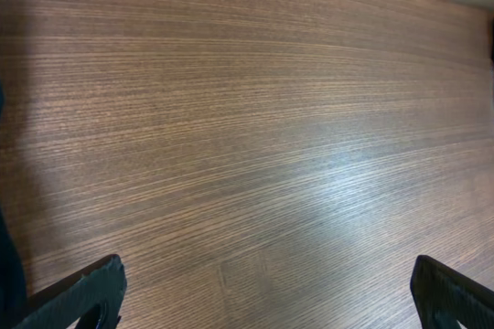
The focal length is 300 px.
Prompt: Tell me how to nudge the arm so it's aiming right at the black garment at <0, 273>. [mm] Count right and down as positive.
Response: (-140, +46)

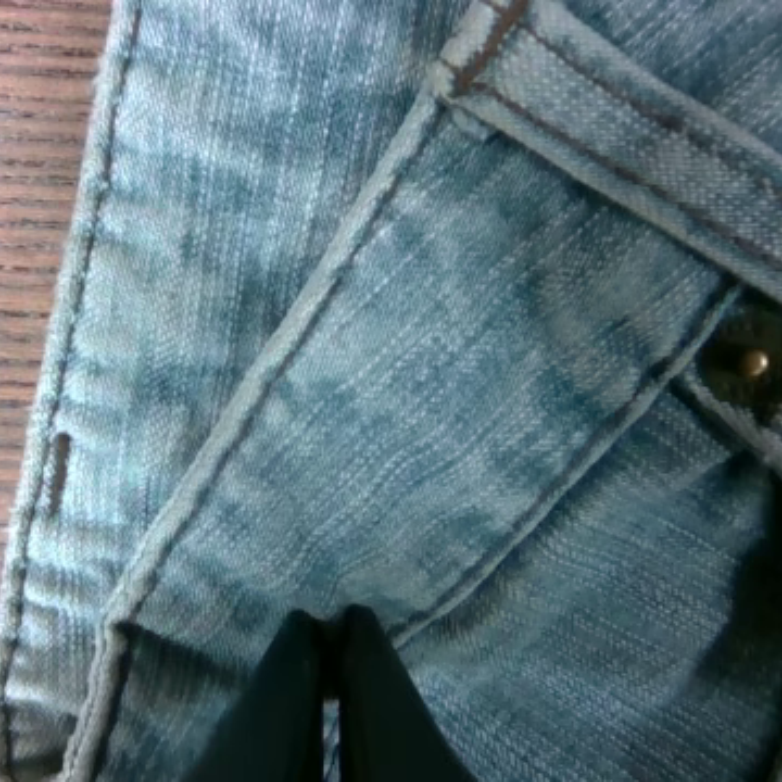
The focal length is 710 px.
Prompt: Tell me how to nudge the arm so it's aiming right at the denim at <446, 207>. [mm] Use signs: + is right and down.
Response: (+13, -57)

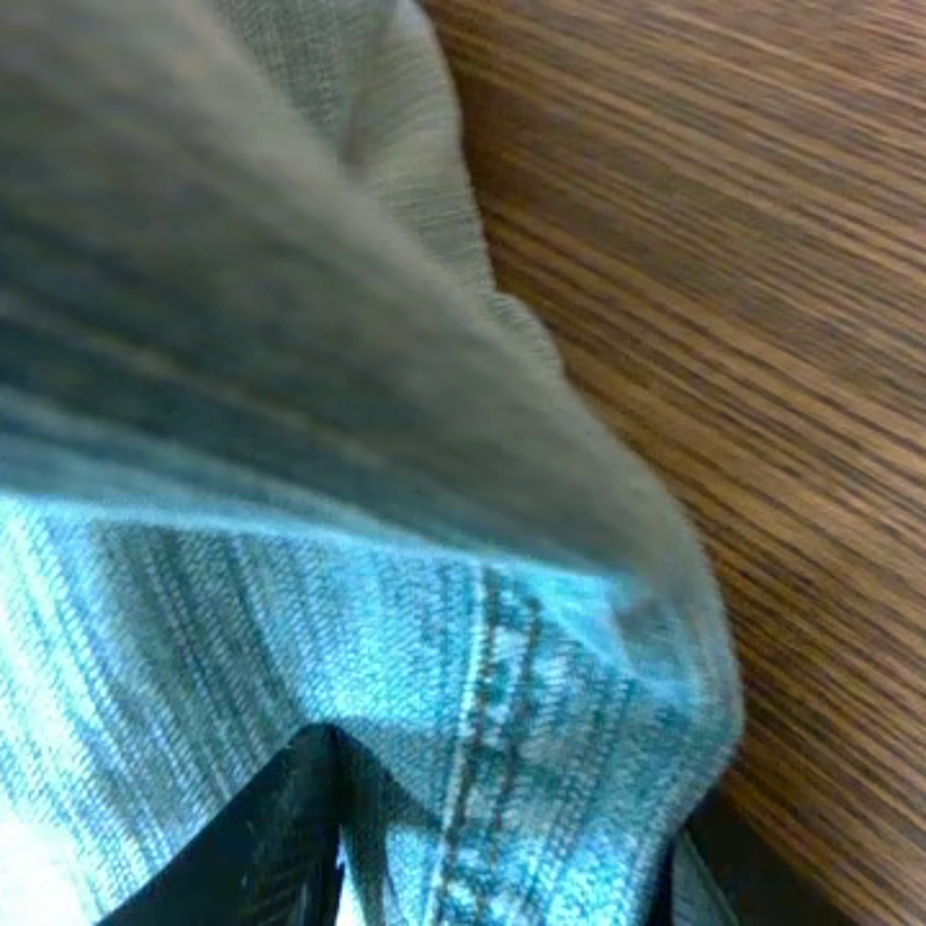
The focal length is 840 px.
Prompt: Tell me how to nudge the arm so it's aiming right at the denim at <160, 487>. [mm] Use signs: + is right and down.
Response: (-40, -26)

